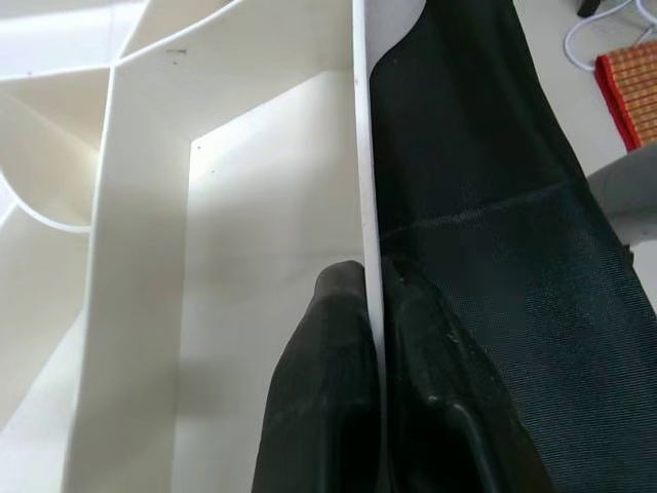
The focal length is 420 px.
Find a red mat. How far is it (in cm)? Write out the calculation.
Location: (631, 88)
Opposite edges: (626, 47), (626, 147)
Span in the image = 147 - 47 = 100 px
Actual span ≈ 20.8 cm
Distance = focal length × actual span / span in the image = 420 × 20.8 / 100 = 87.4 cm
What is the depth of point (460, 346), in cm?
6.2
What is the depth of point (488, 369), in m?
0.06
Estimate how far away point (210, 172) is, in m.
0.16
